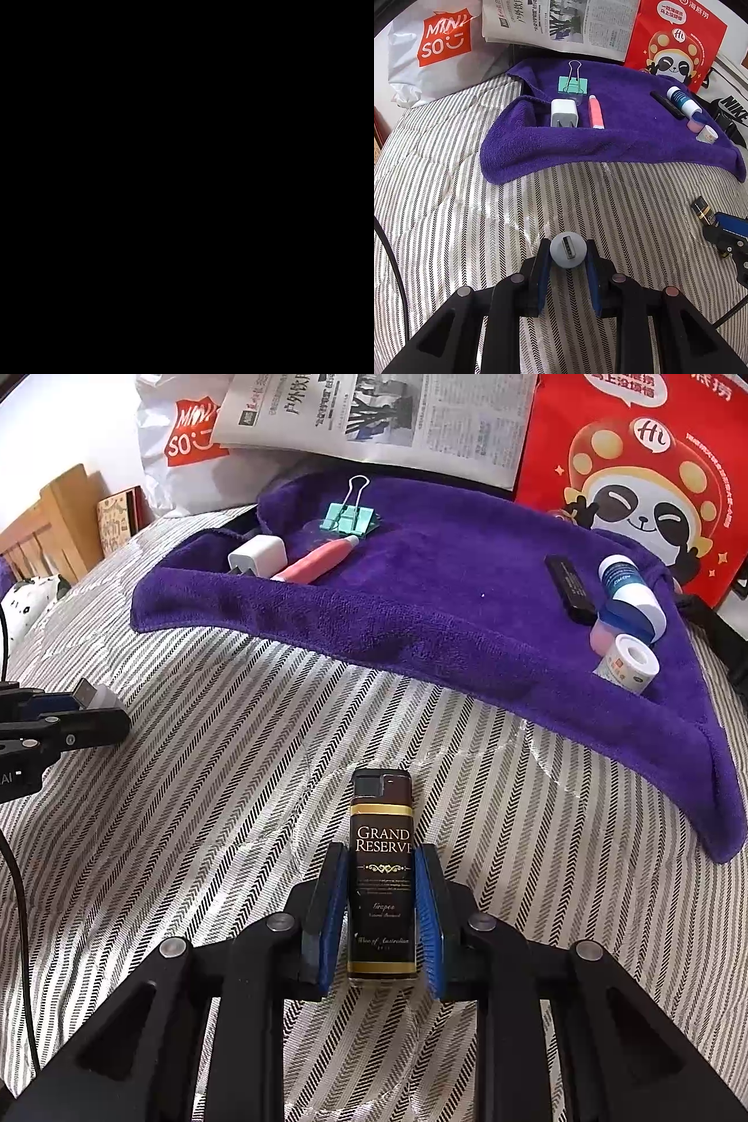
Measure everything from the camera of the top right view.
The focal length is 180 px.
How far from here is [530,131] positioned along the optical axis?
0.132 m

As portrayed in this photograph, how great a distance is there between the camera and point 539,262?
9.1 cm

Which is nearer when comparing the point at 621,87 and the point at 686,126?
the point at 686,126

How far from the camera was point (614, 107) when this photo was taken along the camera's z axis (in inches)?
8.87

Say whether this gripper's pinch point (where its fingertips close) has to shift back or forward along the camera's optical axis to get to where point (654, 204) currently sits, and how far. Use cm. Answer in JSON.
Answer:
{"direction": "forward", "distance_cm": 2.4}

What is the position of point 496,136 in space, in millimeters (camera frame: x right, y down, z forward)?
(-53, -42, 136)

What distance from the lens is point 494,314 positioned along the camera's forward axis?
2.04 inches

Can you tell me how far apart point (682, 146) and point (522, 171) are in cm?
16.8

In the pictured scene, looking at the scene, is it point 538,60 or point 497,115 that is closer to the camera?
point 497,115

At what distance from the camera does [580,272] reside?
0.380ft

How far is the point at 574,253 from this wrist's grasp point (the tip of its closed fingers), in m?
0.028

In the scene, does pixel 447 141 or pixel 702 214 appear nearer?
pixel 702 214

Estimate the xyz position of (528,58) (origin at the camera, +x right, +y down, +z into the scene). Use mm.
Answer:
(-56, -212, 232)

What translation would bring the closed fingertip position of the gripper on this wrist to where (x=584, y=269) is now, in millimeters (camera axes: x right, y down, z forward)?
(13, 15, -11)

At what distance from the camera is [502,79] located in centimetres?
26.6

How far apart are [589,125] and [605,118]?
0.098ft

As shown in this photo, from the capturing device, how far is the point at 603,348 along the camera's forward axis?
83 millimetres

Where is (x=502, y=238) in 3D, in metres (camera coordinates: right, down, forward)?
(-0.044, 0.038, 0.125)

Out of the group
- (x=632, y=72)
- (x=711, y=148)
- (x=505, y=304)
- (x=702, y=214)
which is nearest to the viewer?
(x=505, y=304)

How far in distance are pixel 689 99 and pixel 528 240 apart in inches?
13.94

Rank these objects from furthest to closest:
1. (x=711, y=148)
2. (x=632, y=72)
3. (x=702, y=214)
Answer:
1. (x=632, y=72)
2. (x=711, y=148)
3. (x=702, y=214)

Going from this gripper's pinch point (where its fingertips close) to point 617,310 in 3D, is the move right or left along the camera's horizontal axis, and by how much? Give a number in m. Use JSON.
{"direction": "right", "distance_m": 0.020}

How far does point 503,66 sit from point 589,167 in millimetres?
269

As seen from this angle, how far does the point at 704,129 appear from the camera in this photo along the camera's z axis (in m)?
0.200

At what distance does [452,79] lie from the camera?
8.25 inches

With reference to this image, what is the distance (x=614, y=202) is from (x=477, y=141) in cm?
15.7

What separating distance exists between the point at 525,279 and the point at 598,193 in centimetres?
9.9
